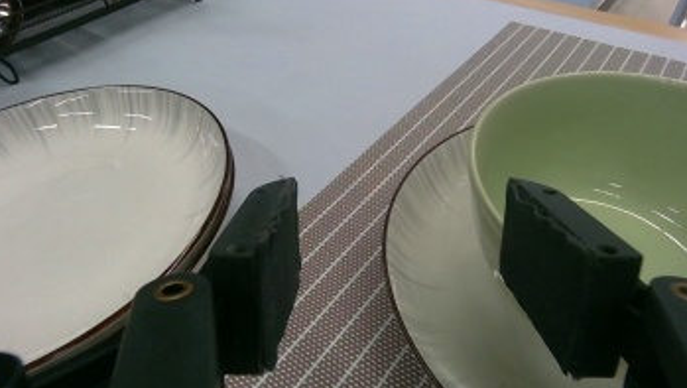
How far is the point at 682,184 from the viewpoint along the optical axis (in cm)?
17.2

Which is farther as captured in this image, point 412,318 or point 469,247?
point 469,247

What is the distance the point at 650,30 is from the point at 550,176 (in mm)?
314

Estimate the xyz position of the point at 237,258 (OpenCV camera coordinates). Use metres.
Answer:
(-0.017, 0.010, 0.070)

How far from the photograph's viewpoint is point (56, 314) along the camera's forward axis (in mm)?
190

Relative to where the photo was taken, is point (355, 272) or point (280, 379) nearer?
point (280, 379)

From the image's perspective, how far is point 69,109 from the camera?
26.2cm

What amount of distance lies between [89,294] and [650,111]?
25.5 centimetres

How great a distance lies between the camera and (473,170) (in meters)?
0.14

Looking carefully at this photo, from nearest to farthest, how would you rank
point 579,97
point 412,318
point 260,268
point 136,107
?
point 260,268 < point 412,318 < point 579,97 < point 136,107

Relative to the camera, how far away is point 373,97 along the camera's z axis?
0.30 meters

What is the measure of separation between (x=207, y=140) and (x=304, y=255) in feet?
0.27

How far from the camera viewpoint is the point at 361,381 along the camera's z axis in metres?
0.17

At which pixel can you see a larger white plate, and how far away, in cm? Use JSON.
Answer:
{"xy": [65, 207], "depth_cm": 23.5}

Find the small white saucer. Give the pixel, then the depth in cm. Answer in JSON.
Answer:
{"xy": [430, 276], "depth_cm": 18.1}

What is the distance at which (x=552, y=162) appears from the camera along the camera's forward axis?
7.35 inches

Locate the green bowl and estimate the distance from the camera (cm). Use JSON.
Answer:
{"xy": [636, 148], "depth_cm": 18.0}

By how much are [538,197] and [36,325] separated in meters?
0.20

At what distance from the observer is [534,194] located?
0.09m

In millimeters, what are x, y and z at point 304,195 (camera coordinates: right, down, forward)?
(-22, 1, 241)
